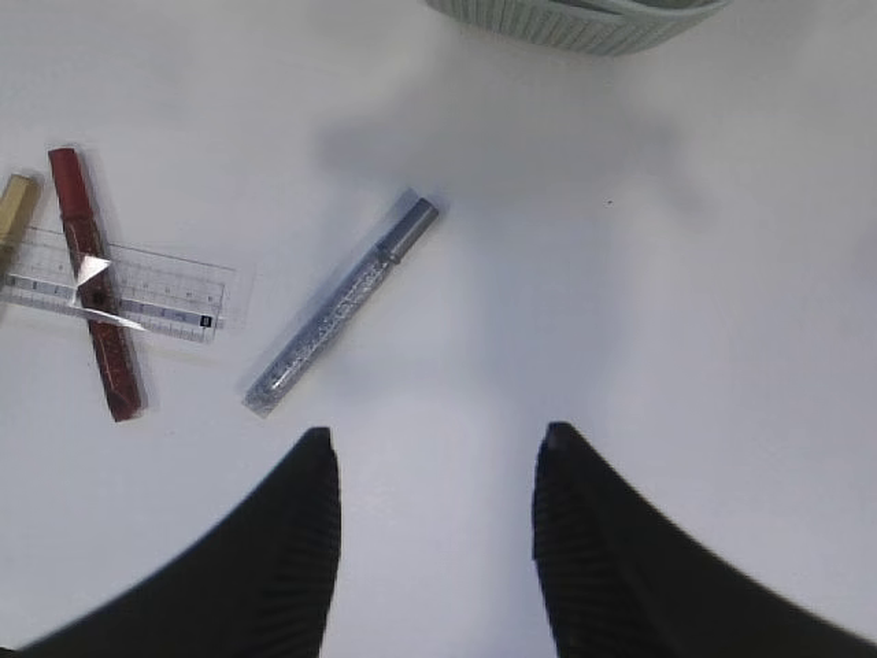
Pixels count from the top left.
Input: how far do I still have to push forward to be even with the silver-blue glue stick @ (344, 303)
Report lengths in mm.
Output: ~189 millimeters
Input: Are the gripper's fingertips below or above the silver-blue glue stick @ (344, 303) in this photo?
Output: below
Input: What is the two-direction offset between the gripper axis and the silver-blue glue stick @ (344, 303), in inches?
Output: 1.5 inches left, 2.2 inches down
